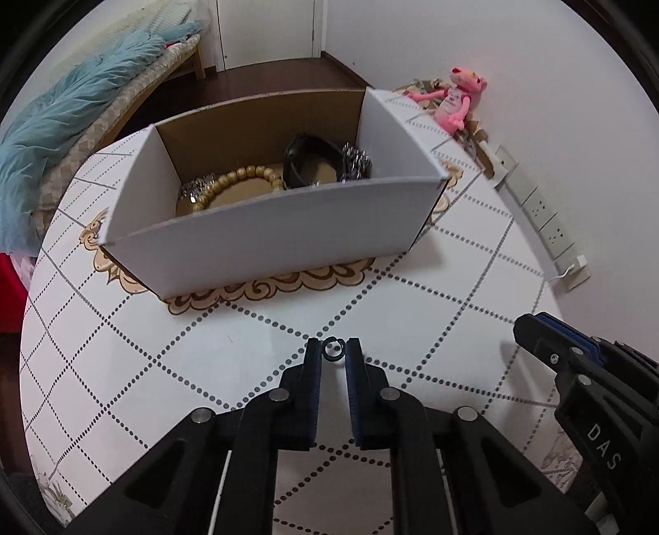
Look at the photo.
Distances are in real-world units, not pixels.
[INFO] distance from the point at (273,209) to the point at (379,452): 13.7 cm
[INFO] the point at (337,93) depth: 16.0 cm
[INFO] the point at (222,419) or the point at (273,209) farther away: The point at (273,209)
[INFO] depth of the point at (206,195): 18.0 cm
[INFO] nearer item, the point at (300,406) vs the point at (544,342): The point at (300,406)
